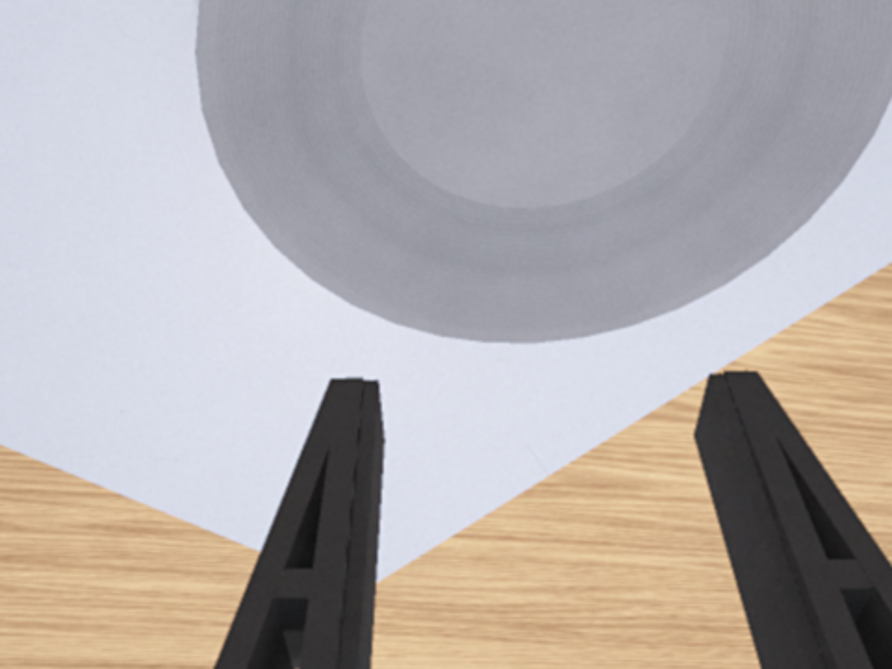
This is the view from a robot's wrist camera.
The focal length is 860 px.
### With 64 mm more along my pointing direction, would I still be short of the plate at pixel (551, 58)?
yep

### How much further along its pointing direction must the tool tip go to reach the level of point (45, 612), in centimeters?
Along where the gripper points, the separation between its tips and point (45, 612) is 11.7 cm.

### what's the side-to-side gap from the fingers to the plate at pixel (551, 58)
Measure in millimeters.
Measured sideways from the fingers, the position of the plate at pixel (551, 58) is 14 mm to the right.

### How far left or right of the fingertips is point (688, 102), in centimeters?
The side-to-side move that centers the gripper on point (688, 102) is 5.0 cm to the right.

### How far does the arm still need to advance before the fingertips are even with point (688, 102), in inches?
In the gripper's forward direction, the gap from the tips to point (688, 102) measures 4.8 in.

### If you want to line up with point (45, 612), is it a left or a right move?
Point (45, 612) lies to the gripper's left.

